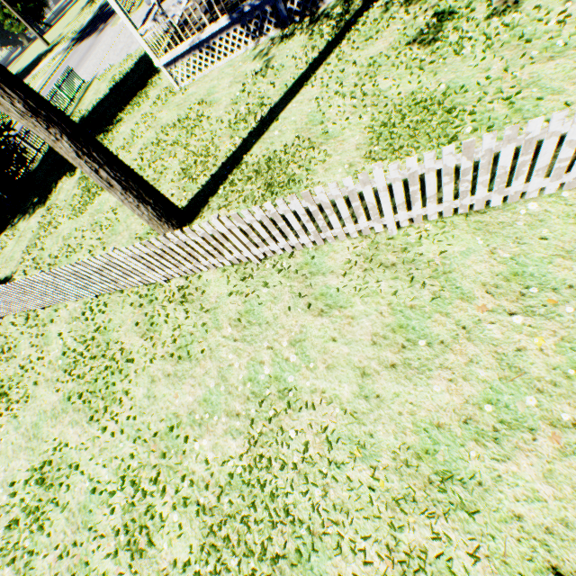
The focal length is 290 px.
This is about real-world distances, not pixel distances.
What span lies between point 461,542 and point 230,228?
4.73m

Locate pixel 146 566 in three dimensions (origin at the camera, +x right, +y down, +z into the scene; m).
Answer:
(-1.99, 3.92, 4.05)

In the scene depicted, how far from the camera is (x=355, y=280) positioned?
15.0 feet

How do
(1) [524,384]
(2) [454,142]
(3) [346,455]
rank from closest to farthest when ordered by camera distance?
(1) [524,384], (3) [346,455], (2) [454,142]

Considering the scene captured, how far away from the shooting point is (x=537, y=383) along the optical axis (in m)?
3.08

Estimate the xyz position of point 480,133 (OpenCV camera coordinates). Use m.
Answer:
(3.09, -2.48, 4.63)

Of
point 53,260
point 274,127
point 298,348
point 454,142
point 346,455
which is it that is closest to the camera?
point 346,455

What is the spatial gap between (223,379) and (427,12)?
30.6 ft

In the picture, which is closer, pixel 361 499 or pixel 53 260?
pixel 361 499

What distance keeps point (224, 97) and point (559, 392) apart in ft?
36.5

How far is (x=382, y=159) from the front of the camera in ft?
17.5

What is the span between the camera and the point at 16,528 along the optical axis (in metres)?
5.34

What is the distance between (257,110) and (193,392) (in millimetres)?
7693

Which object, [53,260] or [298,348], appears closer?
[298,348]

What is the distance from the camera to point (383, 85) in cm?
632

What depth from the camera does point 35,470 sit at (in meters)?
5.80

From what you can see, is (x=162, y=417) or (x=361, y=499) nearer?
(x=361, y=499)

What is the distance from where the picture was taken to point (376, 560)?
9.96 feet

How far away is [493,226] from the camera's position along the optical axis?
400 cm

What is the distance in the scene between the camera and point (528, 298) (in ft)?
11.3

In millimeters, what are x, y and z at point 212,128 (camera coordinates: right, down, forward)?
(-2350, -4997, 9008)

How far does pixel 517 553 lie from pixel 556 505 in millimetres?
570

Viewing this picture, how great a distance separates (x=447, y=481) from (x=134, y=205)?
280 inches
